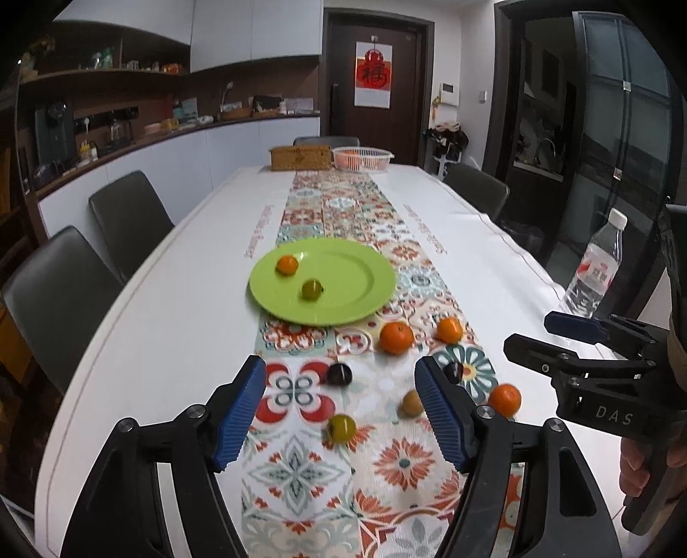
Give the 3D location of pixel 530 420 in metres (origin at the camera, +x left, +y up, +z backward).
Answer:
(-0.221, -0.149, -0.220)

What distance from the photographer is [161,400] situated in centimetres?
23.1

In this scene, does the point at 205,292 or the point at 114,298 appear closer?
the point at 205,292

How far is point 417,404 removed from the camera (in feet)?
0.758

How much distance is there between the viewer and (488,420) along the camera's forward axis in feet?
0.222

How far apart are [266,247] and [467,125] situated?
219.5cm

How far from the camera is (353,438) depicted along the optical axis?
221 millimetres

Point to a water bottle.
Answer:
(595, 268)

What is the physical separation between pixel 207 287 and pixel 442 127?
225.2 centimetres

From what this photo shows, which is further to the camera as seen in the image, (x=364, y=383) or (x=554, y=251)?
(x=554, y=251)

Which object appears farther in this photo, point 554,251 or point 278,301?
point 554,251

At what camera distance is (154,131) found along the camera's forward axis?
3.807 ft

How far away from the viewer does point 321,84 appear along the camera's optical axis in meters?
1.665

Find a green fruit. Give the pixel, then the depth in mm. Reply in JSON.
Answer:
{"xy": [311, 289], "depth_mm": 361}

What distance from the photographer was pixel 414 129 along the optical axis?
211.1 cm

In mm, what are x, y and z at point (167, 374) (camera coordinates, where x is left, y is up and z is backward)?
(211, -101, -261)

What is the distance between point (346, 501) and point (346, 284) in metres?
0.296

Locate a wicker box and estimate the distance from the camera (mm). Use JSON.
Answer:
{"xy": [301, 158], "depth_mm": 984}

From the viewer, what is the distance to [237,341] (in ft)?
1.020

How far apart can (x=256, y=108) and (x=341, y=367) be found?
2.189 m

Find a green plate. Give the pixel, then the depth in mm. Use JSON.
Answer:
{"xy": [352, 301], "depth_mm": 368}
